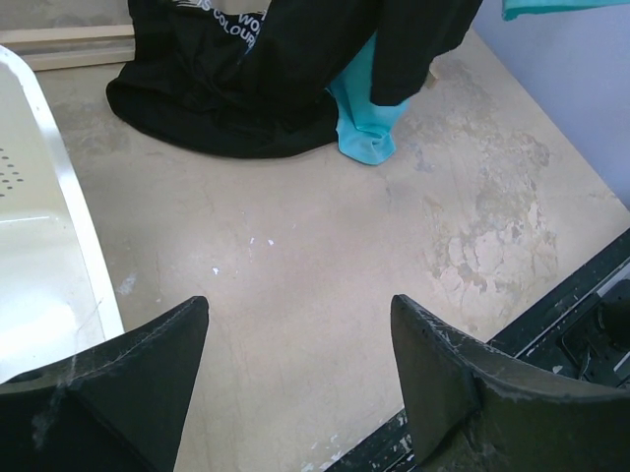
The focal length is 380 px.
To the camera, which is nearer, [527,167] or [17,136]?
[17,136]

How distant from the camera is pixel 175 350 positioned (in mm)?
113

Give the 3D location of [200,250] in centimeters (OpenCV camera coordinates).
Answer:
(-13.1, 1.2, 41.8)

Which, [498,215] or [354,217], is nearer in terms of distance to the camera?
[354,217]

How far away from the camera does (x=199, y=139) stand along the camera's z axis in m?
0.47

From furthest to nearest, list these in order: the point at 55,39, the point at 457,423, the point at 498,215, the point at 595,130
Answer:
the point at 595,130 > the point at 498,215 > the point at 55,39 > the point at 457,423

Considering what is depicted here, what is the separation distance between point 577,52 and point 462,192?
1.298 ft

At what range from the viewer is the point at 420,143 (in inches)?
23.43

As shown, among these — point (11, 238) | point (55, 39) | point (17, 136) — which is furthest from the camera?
point (55, 39)

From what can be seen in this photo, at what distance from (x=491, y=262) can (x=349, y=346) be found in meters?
0.25

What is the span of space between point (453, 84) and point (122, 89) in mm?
543

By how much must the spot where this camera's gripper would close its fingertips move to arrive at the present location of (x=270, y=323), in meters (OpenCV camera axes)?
(-0.045, 0.064, 0.259)

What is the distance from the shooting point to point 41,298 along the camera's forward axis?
0.35 meters

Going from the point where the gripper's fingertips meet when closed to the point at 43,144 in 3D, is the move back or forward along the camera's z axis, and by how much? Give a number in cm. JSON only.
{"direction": "forward", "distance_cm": 7.9}

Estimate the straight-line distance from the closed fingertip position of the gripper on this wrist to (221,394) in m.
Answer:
0.26

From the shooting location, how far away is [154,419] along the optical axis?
9.8 cm

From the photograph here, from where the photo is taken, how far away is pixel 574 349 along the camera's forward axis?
49.9cm

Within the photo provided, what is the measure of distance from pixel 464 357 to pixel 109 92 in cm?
49.6

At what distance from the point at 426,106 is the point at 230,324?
1.566ft

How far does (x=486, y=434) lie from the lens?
67 millimetres

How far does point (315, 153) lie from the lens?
0.53 meters

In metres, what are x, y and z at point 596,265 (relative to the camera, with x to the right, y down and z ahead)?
(0.436, 0.042, 0.597)

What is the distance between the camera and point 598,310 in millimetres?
537

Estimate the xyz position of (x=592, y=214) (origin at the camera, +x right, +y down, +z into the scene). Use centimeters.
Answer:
(46.7, -4.2, 64.9)

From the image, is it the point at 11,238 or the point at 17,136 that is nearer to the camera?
the point at 17,136

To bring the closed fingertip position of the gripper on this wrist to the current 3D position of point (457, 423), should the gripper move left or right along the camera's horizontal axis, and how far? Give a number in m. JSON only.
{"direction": "right", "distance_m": 0.037}

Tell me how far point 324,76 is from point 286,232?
18.6cm
